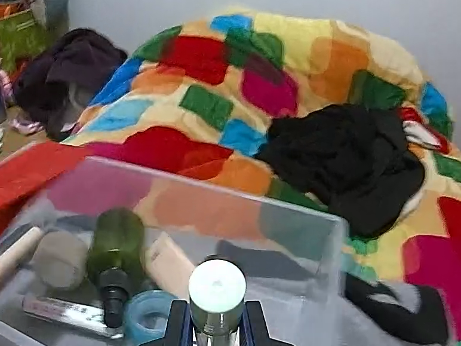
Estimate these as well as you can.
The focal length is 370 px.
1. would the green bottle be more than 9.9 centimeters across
No.
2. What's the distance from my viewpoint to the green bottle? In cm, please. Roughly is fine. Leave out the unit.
24
